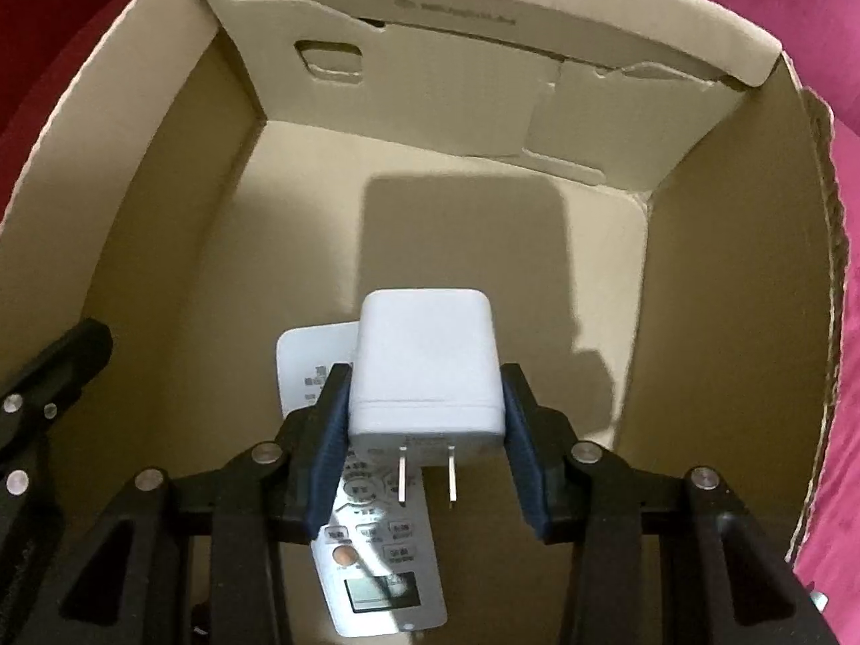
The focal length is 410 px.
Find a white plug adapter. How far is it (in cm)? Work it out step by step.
Position in the image: (425, 385)
Edges: (350, 394), (502, 394)
Span in pixels = 502 - 350 = 152 px
Actual span ≈ 4.1 cm
Distance from the camera = focal length · actual span / span in pixels = 410 · 4.1 / 152 = 11.1 cm
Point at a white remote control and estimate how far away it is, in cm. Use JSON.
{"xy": [377, 565], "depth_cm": 12.7}
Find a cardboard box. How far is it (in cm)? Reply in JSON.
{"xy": [314, 117], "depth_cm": 19.4}
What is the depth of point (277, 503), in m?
0.069
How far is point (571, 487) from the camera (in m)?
0.073
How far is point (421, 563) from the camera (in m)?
0.128
